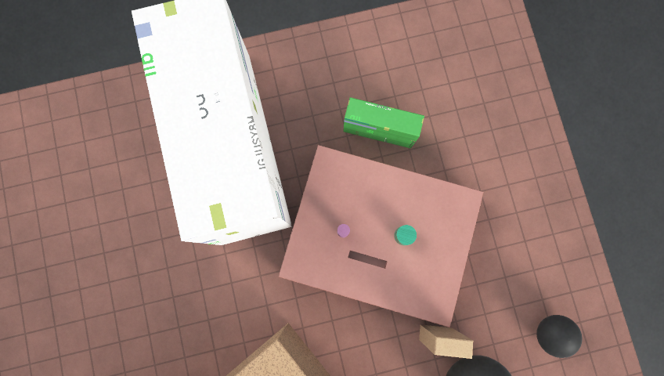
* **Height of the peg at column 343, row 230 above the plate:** 0.024 m
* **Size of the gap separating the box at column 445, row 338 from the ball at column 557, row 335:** 0.079 m
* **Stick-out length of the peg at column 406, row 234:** 0.018 m
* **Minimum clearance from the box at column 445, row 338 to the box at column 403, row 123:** 0.181 m
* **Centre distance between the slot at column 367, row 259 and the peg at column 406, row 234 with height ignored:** 0.042 m
